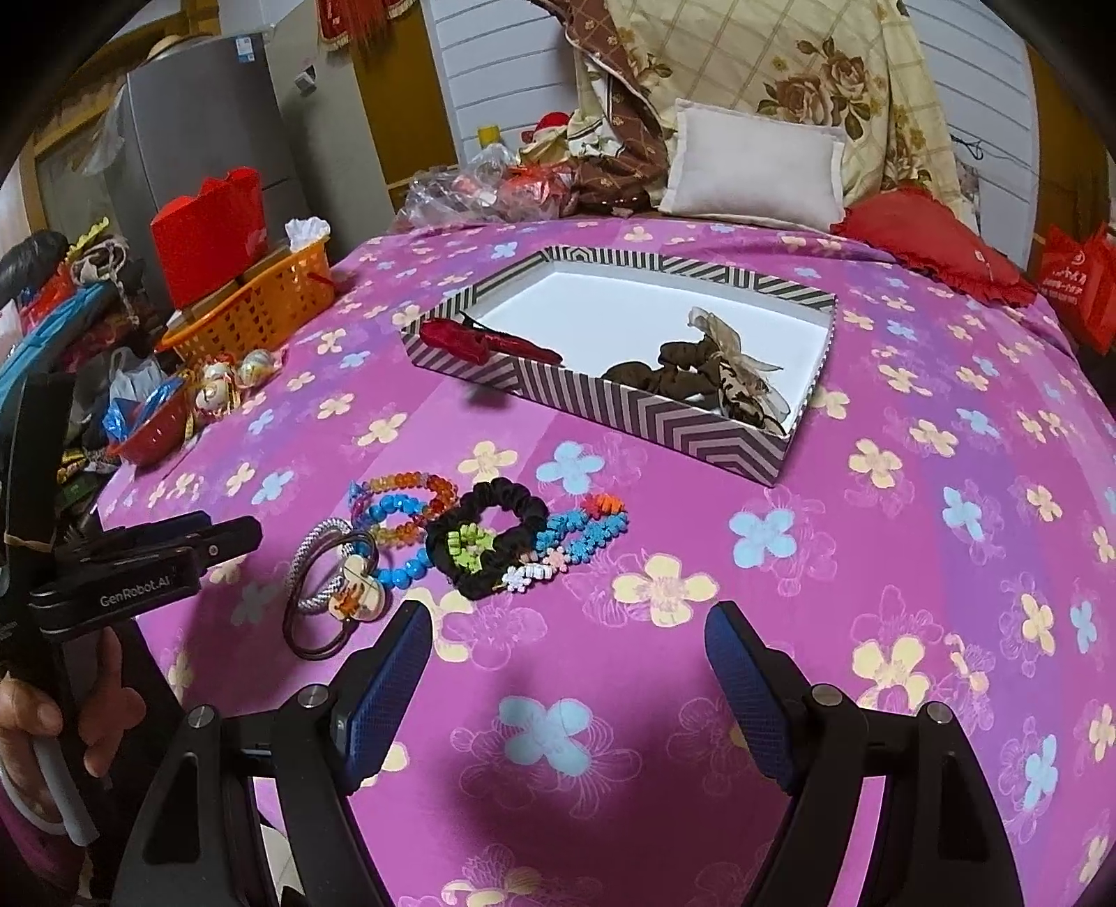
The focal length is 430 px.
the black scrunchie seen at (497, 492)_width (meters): 0.06
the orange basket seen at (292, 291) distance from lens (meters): 0.52
